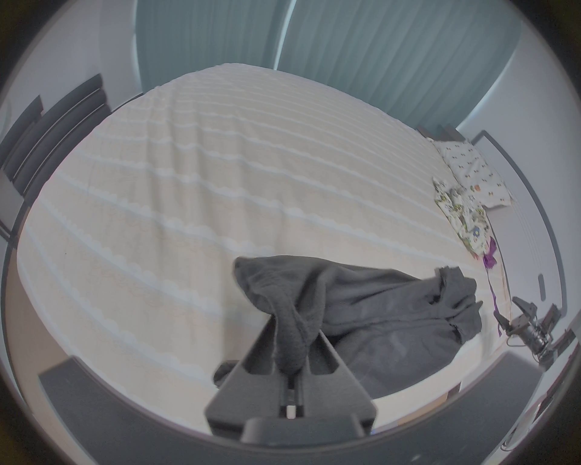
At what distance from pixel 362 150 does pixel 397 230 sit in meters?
0.26

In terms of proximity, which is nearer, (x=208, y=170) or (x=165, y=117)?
(x=208, y=170)

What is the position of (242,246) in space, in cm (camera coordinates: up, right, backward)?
(-1.7, -5.9, -19.0)

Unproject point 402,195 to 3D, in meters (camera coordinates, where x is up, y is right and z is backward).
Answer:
(0.097, 0.294, -0.348)

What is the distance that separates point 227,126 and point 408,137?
0.99m

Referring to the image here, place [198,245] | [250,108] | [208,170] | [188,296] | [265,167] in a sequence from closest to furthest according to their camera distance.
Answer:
[188,296]
[198,245]
[208,170]
[265,167]
[250,108]

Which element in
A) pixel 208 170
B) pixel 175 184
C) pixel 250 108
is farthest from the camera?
pixel 250 108

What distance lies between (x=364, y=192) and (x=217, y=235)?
0.930ft

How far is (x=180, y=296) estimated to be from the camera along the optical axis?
0.14 metres

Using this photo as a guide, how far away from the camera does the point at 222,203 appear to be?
0.685 feet

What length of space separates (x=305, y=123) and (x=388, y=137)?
43.1cm

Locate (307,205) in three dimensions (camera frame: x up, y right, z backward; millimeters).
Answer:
(43, 29, -247)

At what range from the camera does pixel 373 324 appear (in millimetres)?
192

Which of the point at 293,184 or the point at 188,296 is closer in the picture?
the point at 188,296

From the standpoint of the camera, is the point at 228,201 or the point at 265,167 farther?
the point at 265,167

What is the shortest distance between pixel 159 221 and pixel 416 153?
0.96m

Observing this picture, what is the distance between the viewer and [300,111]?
16.57 inches

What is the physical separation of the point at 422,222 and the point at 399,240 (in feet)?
0.46

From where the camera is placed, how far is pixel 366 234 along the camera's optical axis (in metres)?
0.25

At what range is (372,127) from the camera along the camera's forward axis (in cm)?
54.4

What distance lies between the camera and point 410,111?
3.258 feet

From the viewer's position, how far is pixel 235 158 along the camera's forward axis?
0.26 metres

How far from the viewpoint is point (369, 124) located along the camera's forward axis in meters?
0.55
